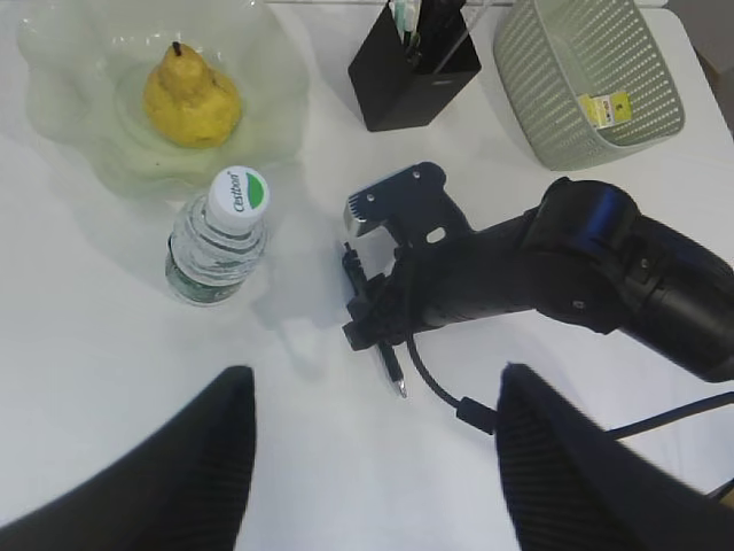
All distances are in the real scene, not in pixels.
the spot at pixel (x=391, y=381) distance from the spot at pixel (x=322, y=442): 8 cm
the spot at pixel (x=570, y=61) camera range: 71 cm
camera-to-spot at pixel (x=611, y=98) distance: 67 cm
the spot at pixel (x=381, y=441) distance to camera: 48 cm
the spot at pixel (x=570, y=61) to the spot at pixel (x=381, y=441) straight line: 52 cm
